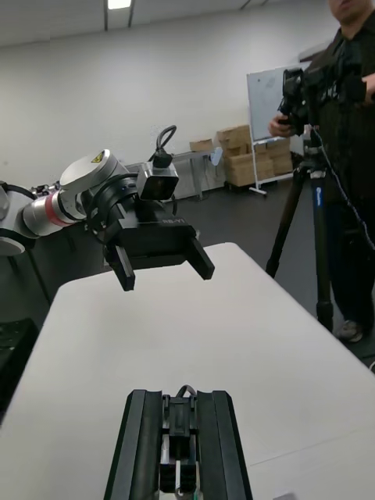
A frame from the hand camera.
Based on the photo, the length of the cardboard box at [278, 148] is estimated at 0.405 meters.
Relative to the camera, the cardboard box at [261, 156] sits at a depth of 5.052 meters.
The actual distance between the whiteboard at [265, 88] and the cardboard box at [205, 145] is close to 1.224 meters.
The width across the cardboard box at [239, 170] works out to 0.468 meters.
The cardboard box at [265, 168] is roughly 0.267 meters across.
